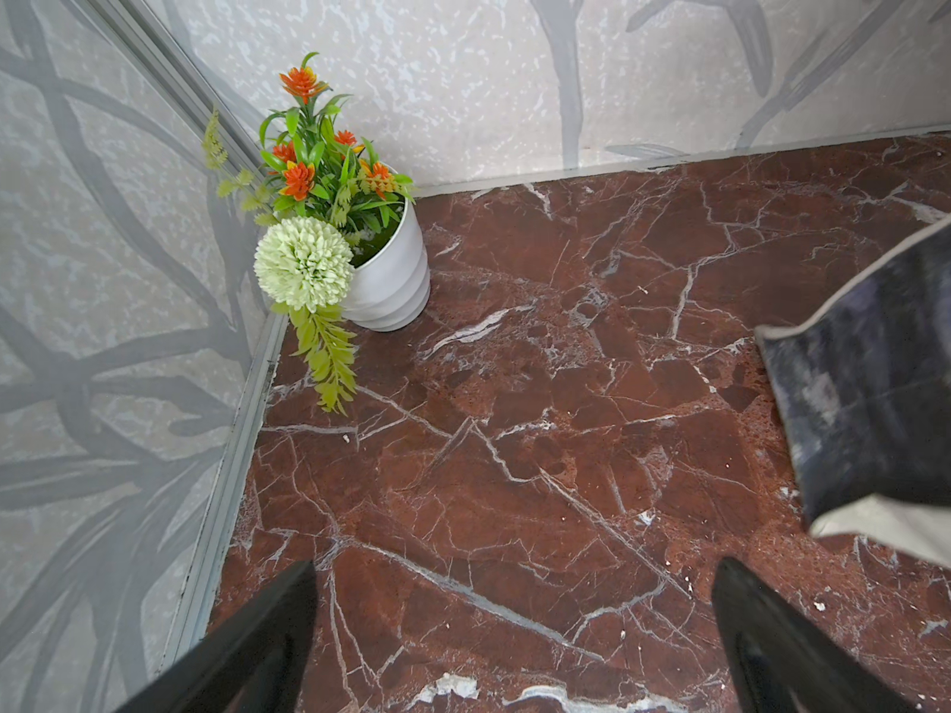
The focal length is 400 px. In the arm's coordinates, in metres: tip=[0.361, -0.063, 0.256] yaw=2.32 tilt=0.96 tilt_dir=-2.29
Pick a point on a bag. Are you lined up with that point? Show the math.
Bag: pixel (945, 383)
Spot straight below the gripper: (557, 580)
Offset right in the picture ~ 0.211 m
Offset up in the picture ~ 0.084 m
Picture right, in the arm's axes = (cos(yaw), sin(yaw)) = (cos(2.32), sin(2.32)) = (-0.681, 0.732)
Picture up, in the arm's axes = (-sin(yaw), cos(yaw)) = (-0.732, -0.681)
Move = offset right * picture right + offset up * picture up = 0.211 * (-0.681, 0.732) + 0.084 * (-0.732, -0.681) = (-0.205, 0.097) m
Target = tip + move = (0.361, -0.063) + (-0.205, 0.097) = (0.156, 0.034) m
Distance to move = sqrt((-0.205)**2 + 0.097**2) = 0.227 m
Lined up (within 0.02 m)? 0.227 >= 0.02, so no
